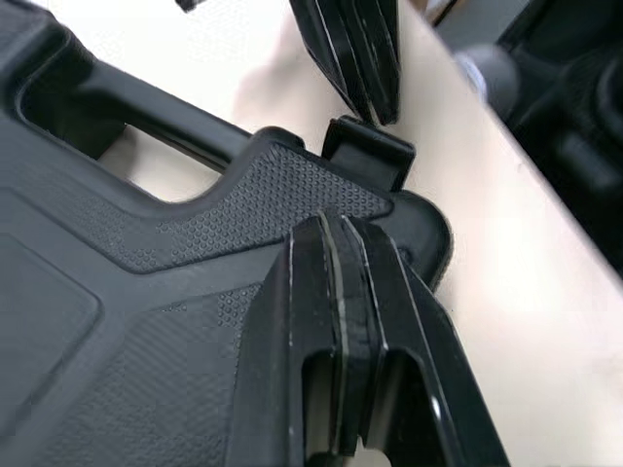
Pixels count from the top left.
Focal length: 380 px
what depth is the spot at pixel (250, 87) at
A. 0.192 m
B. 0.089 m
A
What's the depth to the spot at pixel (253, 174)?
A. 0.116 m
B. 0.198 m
A
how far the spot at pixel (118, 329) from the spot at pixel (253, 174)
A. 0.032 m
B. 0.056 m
B
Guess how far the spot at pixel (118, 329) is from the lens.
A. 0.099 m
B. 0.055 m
A
